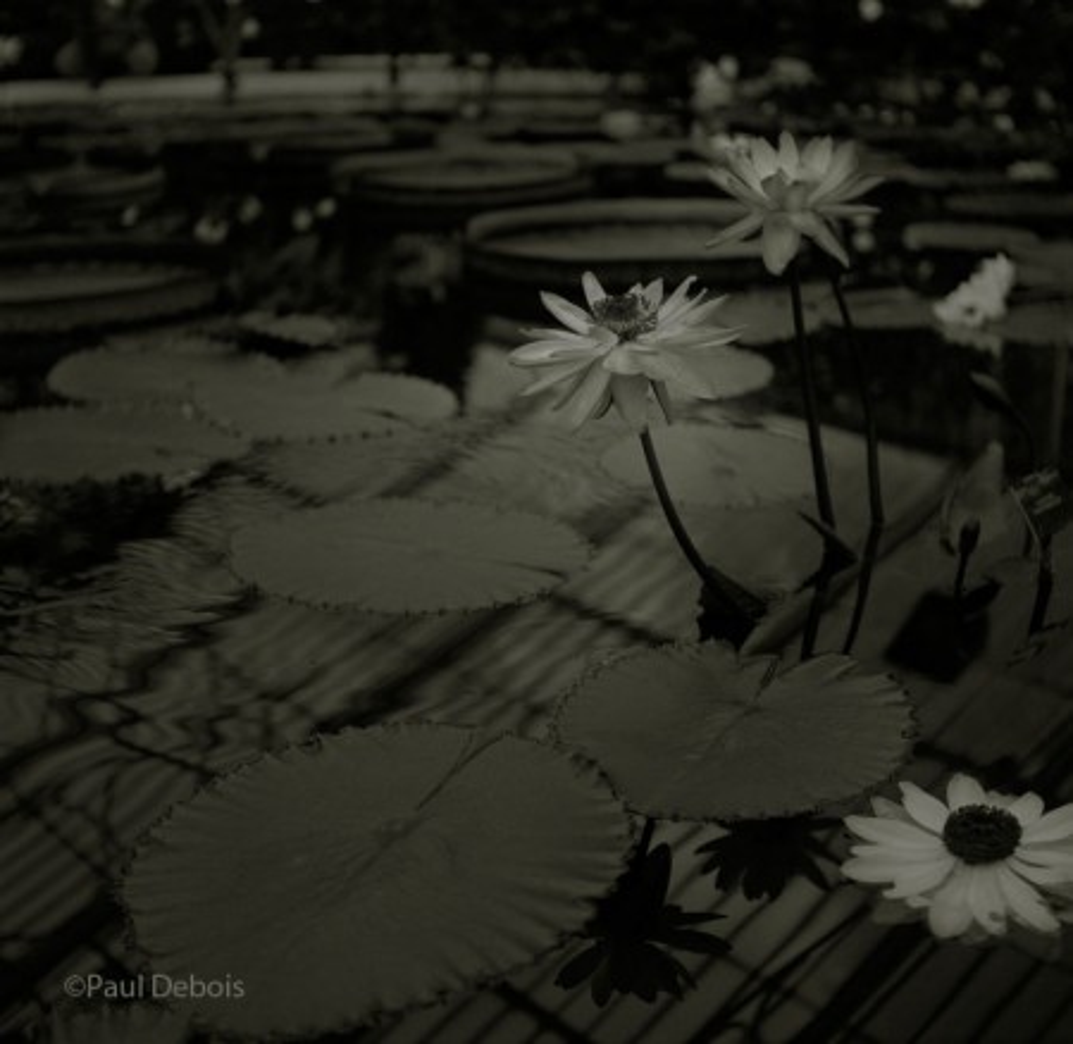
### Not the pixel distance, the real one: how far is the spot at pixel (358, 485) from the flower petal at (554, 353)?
587 mm

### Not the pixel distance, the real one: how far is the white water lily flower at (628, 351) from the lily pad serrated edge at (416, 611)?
343 mm

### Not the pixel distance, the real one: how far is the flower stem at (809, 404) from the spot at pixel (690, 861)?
500 mm

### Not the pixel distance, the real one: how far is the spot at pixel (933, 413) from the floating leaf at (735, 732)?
947 mm

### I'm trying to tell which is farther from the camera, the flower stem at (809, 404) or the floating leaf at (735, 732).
The flower stem

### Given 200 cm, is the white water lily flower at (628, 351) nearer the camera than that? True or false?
True

